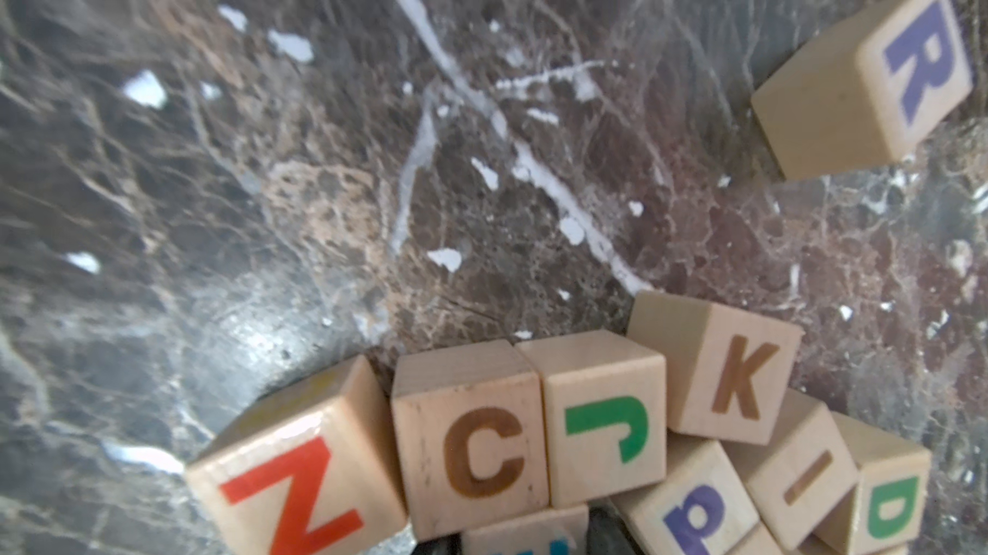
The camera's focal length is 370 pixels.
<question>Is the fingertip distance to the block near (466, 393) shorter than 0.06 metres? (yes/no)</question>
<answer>Yes</answer>
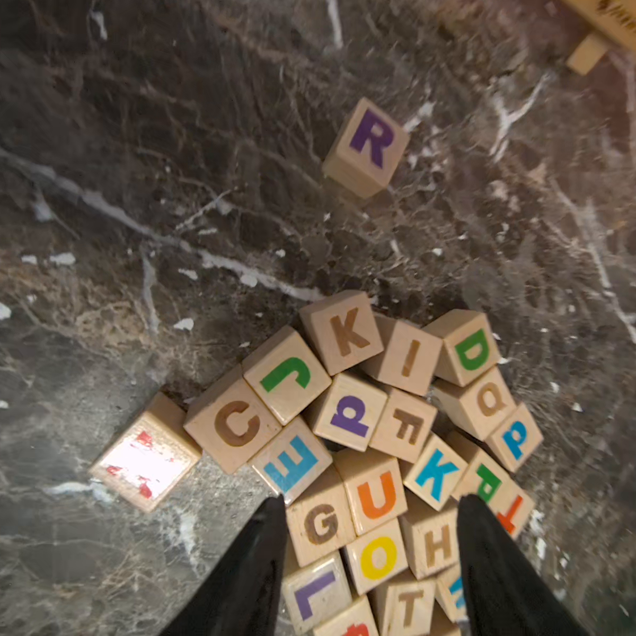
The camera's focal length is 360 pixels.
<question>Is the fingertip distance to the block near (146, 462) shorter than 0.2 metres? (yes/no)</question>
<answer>Yes</answer>
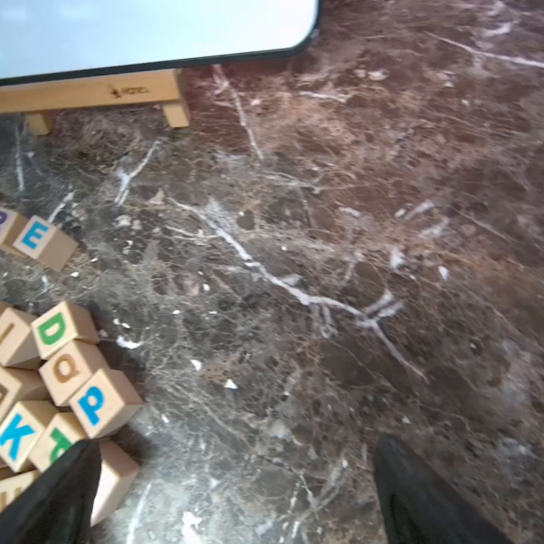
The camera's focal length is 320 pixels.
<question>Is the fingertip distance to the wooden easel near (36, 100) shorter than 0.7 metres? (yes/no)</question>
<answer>Yes</answer>
